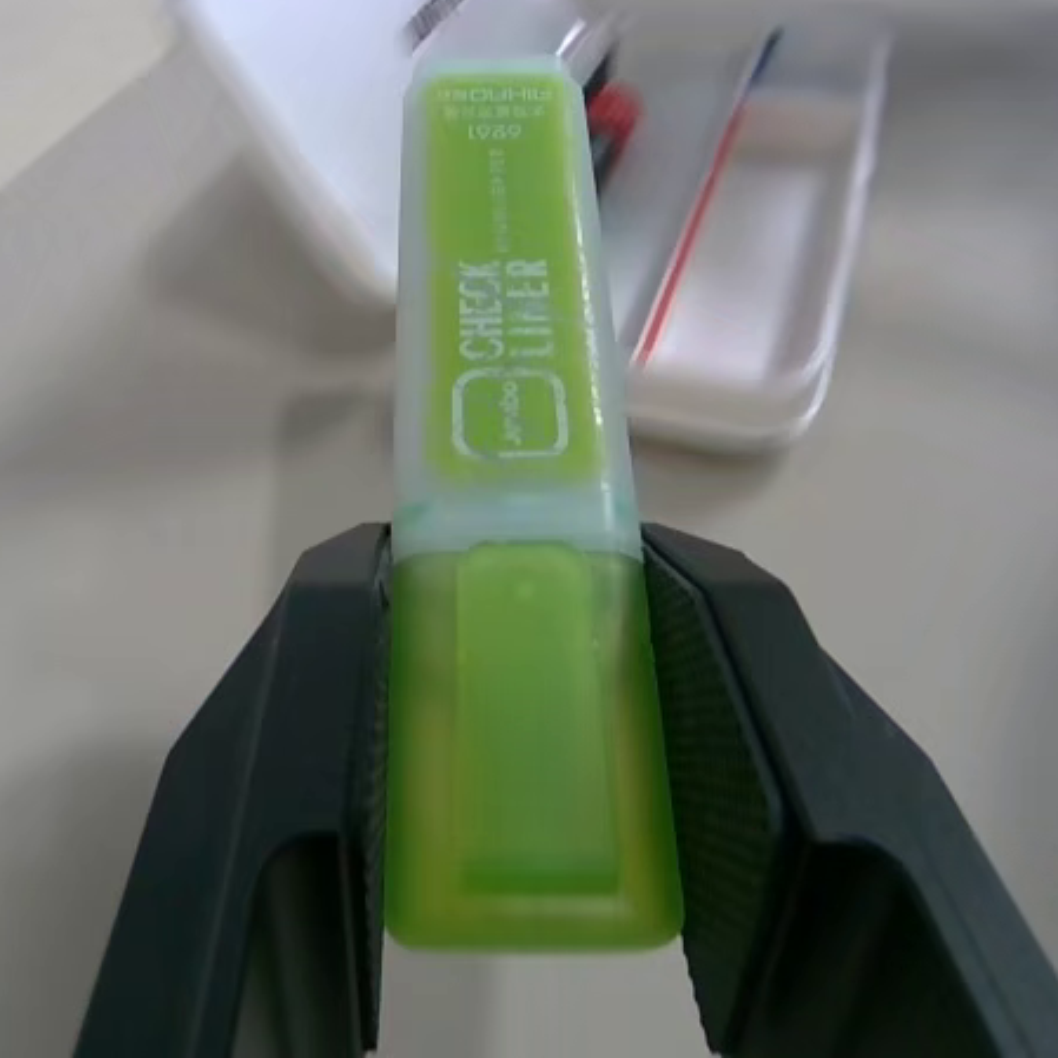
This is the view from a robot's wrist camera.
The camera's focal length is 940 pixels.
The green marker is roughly 1 inch across.
